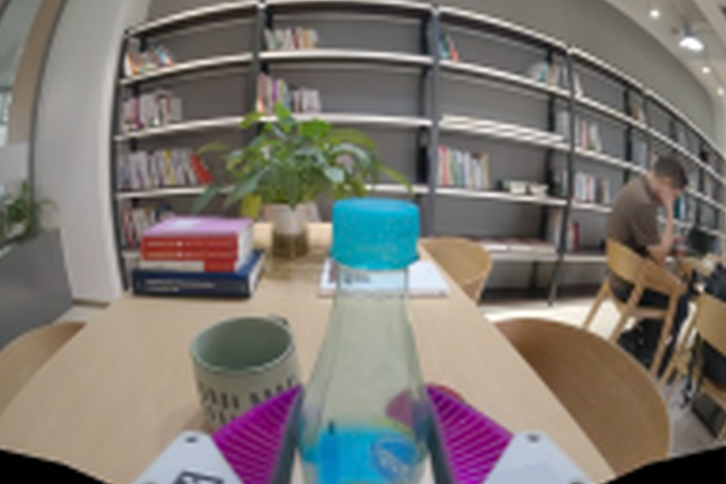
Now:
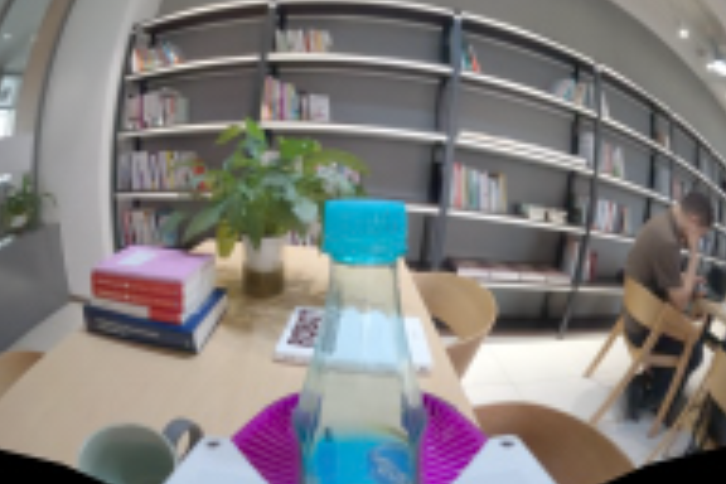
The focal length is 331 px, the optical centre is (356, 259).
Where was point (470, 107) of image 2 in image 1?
[451, 94]
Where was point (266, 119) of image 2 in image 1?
[261, 113]
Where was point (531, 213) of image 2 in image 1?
[513, 188]
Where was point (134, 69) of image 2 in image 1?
[127, 73]
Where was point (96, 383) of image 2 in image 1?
[158, 329]
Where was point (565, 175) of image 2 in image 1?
[543, 152]
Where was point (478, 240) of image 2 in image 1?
[465, 217]
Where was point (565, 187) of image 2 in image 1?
[544, 163]
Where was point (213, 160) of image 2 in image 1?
[209, 157]
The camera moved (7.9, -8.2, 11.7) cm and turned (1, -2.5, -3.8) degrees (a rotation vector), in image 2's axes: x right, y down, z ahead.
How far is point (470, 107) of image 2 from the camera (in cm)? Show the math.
Match in image 1: (451, 94)
Lens distortion: too large to triangulate
Depth by eye ≈ 191.0 cm
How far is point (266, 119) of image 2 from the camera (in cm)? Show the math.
Match in image 1: (261, 113)
Lens distortion: too large to triangulate
Depth by eye ≈ 173.8 cm
